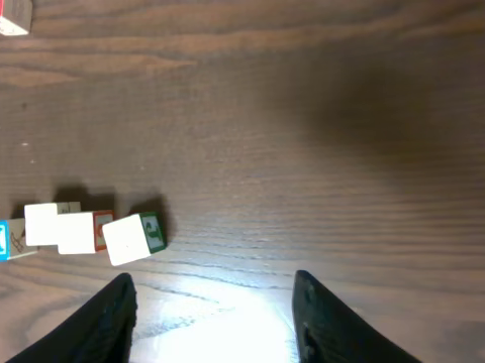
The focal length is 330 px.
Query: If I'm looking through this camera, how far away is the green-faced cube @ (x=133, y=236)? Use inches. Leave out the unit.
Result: 8.9
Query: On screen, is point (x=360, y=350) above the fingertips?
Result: no
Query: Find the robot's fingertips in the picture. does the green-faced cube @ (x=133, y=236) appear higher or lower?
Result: higher
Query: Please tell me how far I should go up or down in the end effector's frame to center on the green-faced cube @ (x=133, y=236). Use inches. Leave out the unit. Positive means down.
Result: 2.3
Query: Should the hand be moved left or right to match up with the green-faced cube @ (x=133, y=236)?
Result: left
